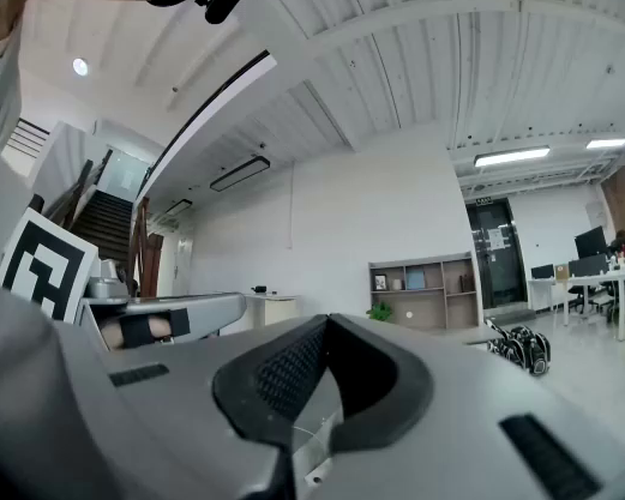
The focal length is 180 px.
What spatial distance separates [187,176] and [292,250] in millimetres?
2455

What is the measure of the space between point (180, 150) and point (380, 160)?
2419mm

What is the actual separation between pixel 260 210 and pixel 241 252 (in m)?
0.728

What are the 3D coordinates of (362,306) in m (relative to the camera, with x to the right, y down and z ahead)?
(0.472, 0.544, 1.659)

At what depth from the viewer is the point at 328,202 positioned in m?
2.045

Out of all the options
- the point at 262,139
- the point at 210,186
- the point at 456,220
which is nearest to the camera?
the point at 456,220

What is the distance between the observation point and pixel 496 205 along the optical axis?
2687mm

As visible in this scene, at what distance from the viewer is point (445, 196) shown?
1352 mm

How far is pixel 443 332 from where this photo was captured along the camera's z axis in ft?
3.593

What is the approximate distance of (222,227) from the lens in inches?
127.78

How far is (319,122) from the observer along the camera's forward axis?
1.776 metres

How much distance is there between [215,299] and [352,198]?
1.916 meters

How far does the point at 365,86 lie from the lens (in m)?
1.263

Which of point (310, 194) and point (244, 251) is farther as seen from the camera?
point (244, 251)

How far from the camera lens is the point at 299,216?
2.249 meters

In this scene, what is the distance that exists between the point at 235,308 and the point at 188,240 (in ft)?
16.314

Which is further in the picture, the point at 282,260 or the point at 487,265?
the point at 487,265

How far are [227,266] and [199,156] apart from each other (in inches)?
71.23

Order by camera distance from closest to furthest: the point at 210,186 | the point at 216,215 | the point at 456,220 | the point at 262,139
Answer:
the point at 456,220
the point at 262,139
the point at 210,186
the point at 216,215

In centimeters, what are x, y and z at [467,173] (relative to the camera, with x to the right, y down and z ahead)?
(252.9, -121.0, 217.8)

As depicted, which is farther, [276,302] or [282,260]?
[282,260]

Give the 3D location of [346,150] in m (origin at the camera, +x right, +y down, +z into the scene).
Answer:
(0.410, -1.246, 2.024)

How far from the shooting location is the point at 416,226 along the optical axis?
1478 millimetres
